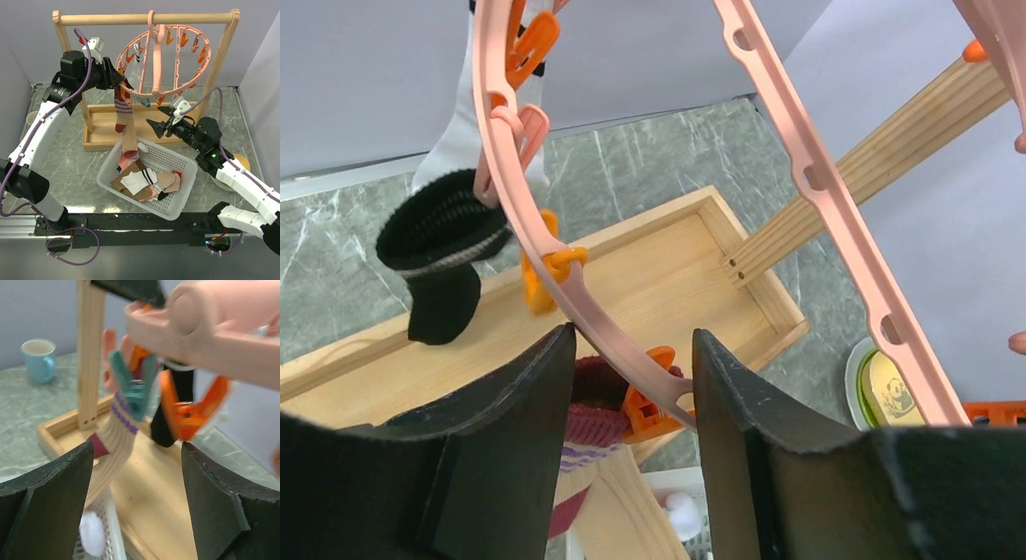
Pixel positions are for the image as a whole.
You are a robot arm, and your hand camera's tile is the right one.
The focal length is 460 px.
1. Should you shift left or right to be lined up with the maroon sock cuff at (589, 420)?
left
